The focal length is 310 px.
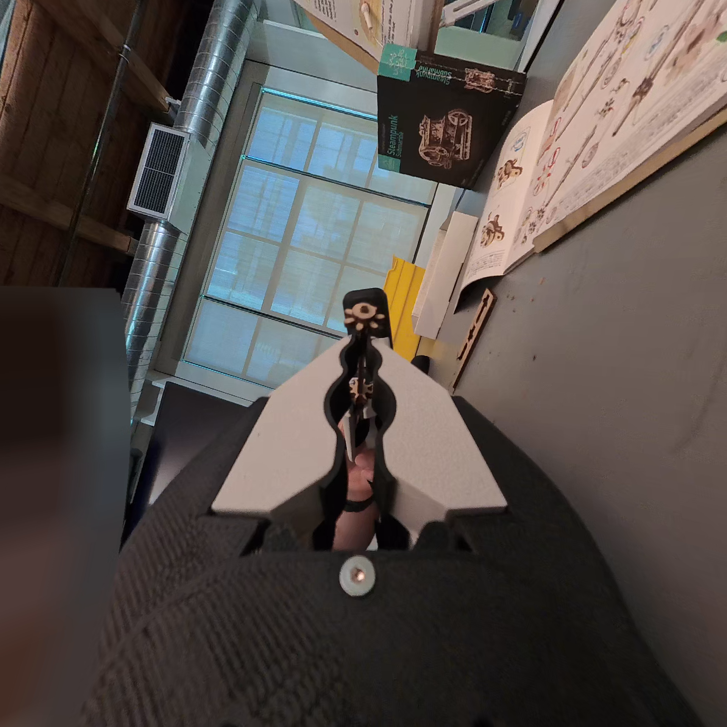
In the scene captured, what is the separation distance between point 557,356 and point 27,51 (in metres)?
3.40

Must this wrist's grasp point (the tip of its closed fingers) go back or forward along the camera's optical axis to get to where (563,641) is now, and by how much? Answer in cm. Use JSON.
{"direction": "back", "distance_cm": 11.0}

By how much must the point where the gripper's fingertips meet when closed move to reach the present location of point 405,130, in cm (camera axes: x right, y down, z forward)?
(6.2, -32.1, 28.4)

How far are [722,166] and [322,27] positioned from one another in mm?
619

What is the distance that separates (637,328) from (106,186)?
367.0 cm

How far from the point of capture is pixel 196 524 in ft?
0.20

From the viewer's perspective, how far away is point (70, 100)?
85.71 inches

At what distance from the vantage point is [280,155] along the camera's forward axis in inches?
125.65

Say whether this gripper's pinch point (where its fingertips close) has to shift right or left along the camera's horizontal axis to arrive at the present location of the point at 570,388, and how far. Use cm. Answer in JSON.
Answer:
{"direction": "right", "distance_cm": 7.9}

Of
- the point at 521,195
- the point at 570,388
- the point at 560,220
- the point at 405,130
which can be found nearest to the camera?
the point at 570,388

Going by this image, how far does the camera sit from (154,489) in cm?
161.4

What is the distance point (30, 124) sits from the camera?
2.01 m

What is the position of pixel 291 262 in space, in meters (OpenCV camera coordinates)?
(-0.753, -1.059, 3.202)

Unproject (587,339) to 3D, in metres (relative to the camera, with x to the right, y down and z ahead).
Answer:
(0.083, -0.009, 0.112)

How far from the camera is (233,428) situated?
0.08 metres

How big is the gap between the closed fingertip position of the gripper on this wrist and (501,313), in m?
0.11

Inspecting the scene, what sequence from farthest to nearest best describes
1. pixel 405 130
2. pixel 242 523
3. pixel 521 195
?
pixel 405 130
pixel 521 195
pixel 242 523

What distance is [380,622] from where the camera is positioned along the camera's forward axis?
0.148 feet

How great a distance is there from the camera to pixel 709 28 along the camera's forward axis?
9.7 centimetres

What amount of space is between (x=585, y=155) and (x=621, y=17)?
81 mm

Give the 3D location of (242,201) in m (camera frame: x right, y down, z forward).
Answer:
(-1.274, -1.714, 3.222)

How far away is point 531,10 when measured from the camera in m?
2.50

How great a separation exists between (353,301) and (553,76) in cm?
25.2

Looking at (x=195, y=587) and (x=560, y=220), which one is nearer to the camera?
(x=195, y=587)

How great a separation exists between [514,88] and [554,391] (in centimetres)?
41.3

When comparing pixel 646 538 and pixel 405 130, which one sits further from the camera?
pixel 405 130

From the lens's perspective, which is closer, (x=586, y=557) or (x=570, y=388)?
(x=586, y=557)
